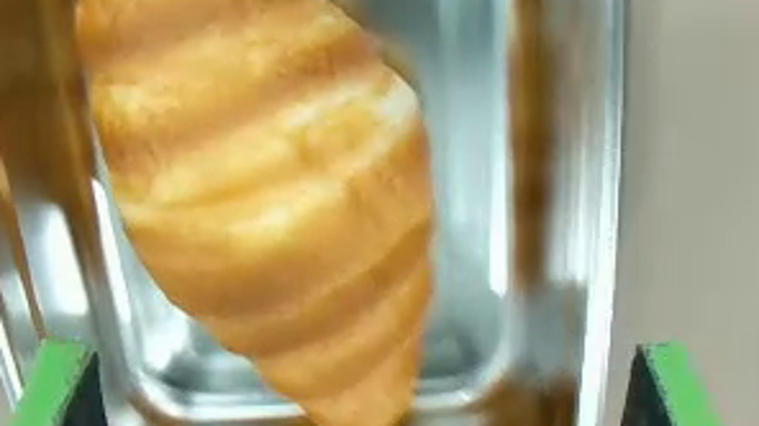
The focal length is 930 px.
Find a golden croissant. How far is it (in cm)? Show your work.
Location: (260, 124)
Endpoints: (117, 198), (418, 113)
Span in the image = sqrt((418 - 117)**2 + (198 - 113)**2) = 313 px
Actual span ~ 6.5 cm
Distance from the camera = focal length * actual span / span in the image = 930 * 6.5 / 313 = 19.3 cm
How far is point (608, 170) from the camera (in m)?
0.17
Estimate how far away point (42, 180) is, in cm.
20.3
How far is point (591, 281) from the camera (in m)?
0.18
